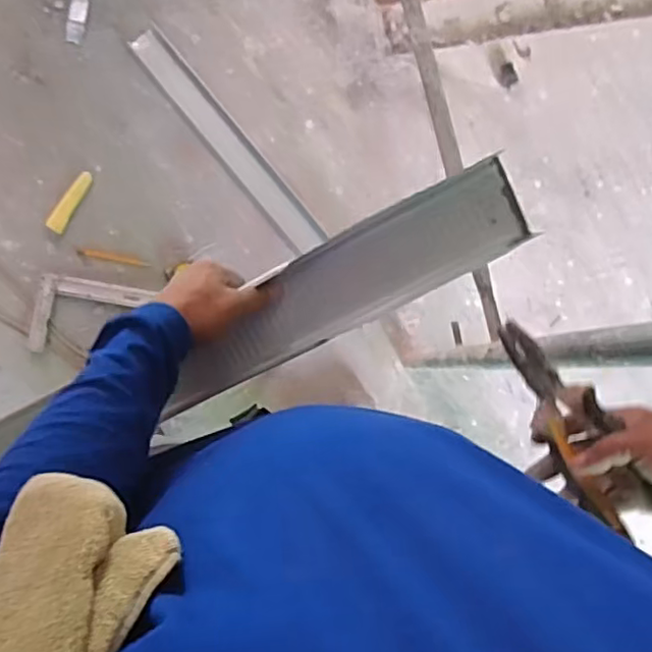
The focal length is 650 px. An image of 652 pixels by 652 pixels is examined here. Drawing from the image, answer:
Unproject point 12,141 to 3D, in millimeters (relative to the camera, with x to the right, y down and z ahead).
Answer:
(-614, -360, 1255)

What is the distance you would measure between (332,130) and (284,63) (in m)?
0.164

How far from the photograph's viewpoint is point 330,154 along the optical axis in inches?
53.54

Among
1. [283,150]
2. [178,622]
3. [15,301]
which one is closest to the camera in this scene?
[178,622]

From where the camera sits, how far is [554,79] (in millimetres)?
1404

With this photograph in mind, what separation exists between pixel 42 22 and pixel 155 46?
0.225 m

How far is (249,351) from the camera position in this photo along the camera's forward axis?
0.605m

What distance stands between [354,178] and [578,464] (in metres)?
0.950

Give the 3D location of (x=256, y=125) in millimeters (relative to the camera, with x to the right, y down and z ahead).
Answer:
(-144, -400, 1339)

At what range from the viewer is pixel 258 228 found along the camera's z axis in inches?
51.55

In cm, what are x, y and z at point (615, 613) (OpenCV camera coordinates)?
(9.8, 9.8, 21.8)

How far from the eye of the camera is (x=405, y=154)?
4.467 feet

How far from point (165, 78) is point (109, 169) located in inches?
8.29

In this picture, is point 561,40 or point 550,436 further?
point 561,40

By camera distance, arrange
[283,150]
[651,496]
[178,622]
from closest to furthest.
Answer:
[178,622] → [651,496] → [283,150]

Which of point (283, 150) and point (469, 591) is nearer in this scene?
point (469, 591)

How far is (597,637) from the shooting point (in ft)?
0.680

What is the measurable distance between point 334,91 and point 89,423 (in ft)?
3.659

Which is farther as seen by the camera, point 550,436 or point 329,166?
point 329,166

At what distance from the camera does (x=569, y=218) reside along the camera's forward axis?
141.4cm

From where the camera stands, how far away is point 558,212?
1.413m

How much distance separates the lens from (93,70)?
4.231ft

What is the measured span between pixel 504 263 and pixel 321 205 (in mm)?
395
